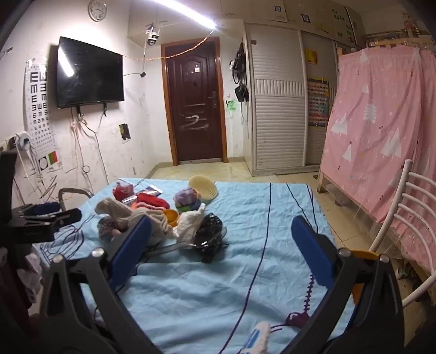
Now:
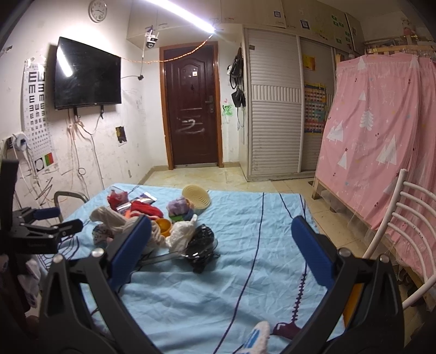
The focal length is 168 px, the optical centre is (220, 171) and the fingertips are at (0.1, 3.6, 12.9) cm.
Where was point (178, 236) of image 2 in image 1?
[186, 225]
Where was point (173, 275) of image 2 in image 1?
[181, 265]
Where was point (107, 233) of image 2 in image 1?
[112, 225]
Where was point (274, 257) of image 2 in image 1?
[283, 245]
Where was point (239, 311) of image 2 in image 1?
[250, 301]
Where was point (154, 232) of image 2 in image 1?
[161, 222]
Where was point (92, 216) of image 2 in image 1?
[97, 208]
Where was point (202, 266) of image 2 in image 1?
[211, 256]
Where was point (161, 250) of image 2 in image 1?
[168, 241]
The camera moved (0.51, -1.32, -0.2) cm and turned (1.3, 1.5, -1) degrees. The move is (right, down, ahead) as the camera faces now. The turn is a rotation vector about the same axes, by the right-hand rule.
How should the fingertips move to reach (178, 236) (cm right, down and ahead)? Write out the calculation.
Match in image 1: (186, 225)
Lens distortion: small
With the camera's turn undone = (186, 225) rotated by (-1.3, -1.5, 1) degrees = (180, 229)
Disparity in y = 229 - 236 = -7 px, too small to triangulate
Depth ≈ 23.2 cm
Right of the camera ≈ -6.3 cm
Down from the camera ≈ 9.6 cm
Offset = (right, down, depth) - fingertips = (-6.3, 9.6, 23.2) - (0.1, 3.6, 12.9) = (-6.4, 6.0, 10.3) cm
Between the fingers? no
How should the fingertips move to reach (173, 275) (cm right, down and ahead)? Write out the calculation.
Match in image 1: (181, 265)
Lens distortion: too large to triangulate
Depth ≈ 19.6 cm
Right of the camera ≈ -6.6 cm
Down from the camera ≈ 14.5 cm
Offset = (right, down, depth) - fingertips = (-6.6, 14.5, 19.6) - (0.1, 3.6, 12.9) = (-6.7, 10.9, 6.7) cm
Between the fingers? no
